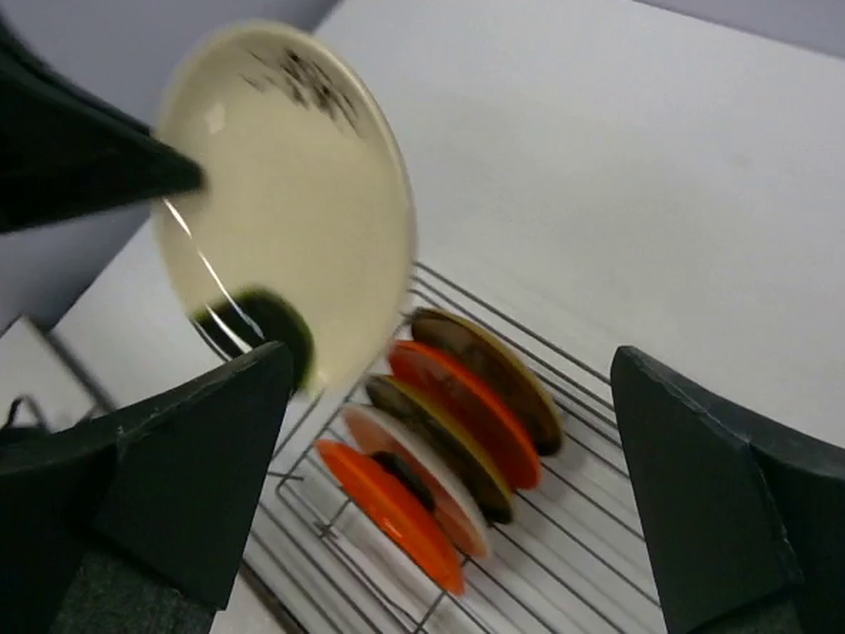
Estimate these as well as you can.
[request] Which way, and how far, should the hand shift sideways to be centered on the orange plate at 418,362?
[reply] left: 0.030 metres
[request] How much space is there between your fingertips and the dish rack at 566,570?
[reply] 0.346 metres
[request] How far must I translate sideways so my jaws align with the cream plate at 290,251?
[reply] left: 0.073 metres
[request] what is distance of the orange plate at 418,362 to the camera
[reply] 0.379 metres
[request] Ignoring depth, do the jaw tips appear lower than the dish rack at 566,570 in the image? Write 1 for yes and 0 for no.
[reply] 0
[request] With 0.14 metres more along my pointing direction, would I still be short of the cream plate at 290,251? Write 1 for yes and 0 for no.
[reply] 0
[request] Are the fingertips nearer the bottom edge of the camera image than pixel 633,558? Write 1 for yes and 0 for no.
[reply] 0
